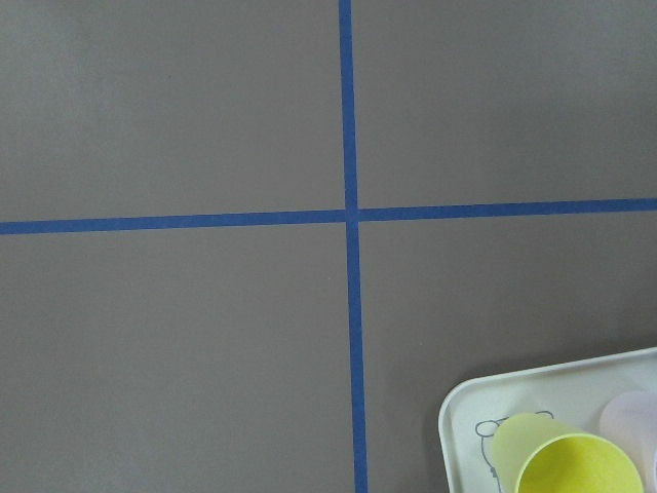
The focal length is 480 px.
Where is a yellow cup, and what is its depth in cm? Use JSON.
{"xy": [582, 457], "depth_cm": 33.6}
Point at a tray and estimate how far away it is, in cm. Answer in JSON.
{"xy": [571, 392], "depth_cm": 36.6}
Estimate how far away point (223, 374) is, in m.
0.37
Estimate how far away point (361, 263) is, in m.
0.38
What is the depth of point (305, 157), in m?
0.38
